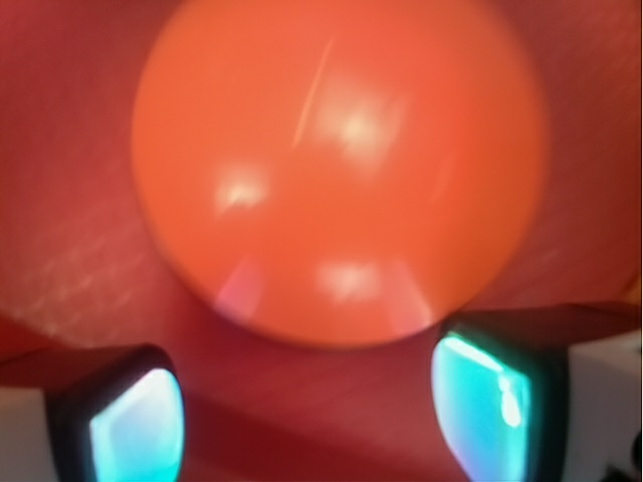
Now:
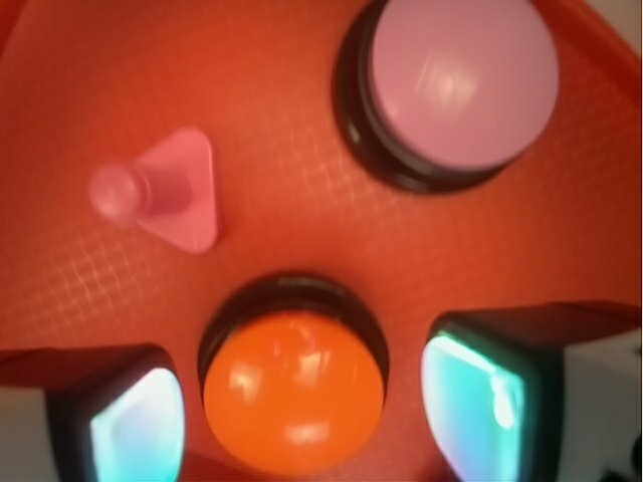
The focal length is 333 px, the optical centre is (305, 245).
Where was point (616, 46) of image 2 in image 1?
out of view
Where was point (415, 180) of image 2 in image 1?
out of view
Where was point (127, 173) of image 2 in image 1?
moved
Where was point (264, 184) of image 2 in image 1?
out of view
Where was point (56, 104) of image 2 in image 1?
out of view
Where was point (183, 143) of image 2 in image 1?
out of view
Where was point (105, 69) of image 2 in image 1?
out of view
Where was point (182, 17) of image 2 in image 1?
out of view
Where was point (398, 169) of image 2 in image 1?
out of view
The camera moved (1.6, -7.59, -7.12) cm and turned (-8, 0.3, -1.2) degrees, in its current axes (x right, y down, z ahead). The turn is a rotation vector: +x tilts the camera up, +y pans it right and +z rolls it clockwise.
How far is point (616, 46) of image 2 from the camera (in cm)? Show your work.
Match in image 1: out of view, so can't triangulate
Estimated depth ≈ 12.8 cm
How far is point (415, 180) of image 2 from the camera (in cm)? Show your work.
Match in image 1: out of view, so can't triangulate
Estimated depth ≈ 12.8 cm
